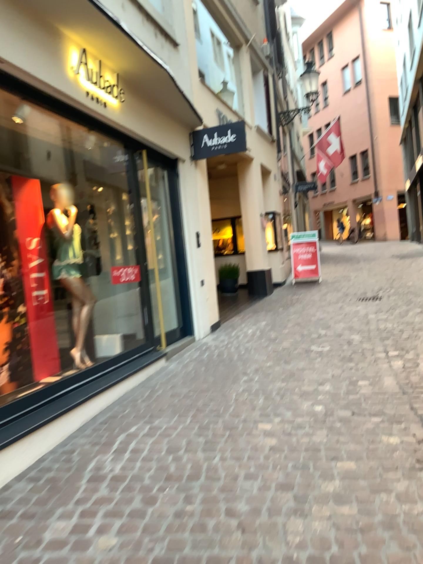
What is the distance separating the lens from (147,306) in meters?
4.95

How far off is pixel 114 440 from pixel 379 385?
82.5 inches

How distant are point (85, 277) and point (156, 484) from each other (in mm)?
2490

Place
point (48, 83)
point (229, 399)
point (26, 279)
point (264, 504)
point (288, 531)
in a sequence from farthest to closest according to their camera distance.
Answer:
point (26, 279) > point (229, 399) > point (48, 83) > point (264, 504) > point (288, 531)

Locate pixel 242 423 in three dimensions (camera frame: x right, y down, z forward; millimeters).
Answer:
(218, 1009, 3230)

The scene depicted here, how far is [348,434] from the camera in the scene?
2.96 meters

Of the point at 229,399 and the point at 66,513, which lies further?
the point at 229,399

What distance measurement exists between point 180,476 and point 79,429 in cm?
99

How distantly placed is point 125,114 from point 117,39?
30.7 inches

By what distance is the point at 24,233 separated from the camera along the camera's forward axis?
4059 mm

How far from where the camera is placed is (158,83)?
4.62 meters

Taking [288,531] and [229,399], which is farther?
[229,399]

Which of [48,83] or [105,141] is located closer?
[48,83]

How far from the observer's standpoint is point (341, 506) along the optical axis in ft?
7.20

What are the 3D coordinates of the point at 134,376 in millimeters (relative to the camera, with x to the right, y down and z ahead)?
(-711, 942, 4395)

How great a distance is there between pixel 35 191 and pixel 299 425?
2942 millimetres

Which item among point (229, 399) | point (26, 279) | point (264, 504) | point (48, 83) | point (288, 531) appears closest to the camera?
point (288, 531)

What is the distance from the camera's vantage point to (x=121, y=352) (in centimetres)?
466

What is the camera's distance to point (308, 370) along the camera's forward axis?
4.29 metres

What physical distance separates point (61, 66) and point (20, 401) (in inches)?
93.9

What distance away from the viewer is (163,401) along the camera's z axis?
3754mm

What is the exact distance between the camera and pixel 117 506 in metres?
2.32

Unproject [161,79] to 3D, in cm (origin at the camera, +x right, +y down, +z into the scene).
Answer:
(-48, -190, 456)
